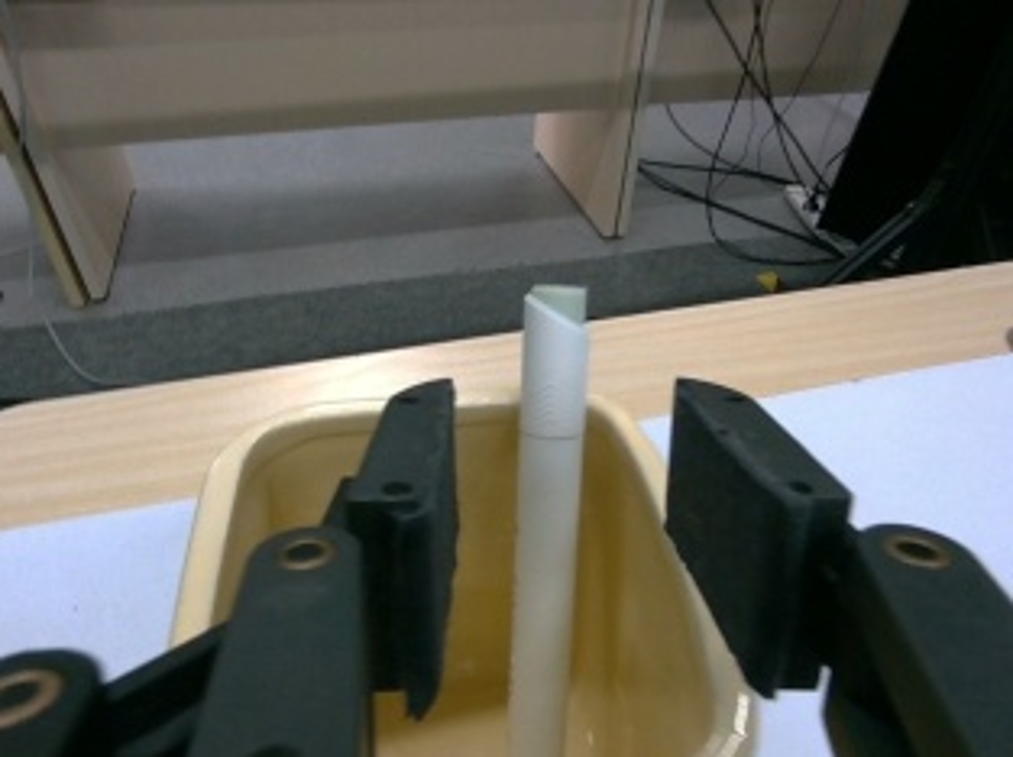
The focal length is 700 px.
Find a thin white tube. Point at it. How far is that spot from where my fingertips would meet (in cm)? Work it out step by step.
Where the fingertips would meet: pixel (566, 435), depth: about 11.4 cm
Thin white tube: pixel (538, 613), depth: about 11.6 cm
Forward = object depth - fingertip depth = 11.6 - 11.4 = 0.2 cm
Right of the fingertips: about -0.4 cm
Down from the fingertips: about 3.0 cm
Distance = sqrt(forward^2 + right^2 + down^2) = sqrt(0.2^2 + (-0.4)^2 + 3.0^2) = 3.0 cm
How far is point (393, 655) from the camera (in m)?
0.073
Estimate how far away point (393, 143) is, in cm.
217.6
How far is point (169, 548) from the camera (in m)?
0.249
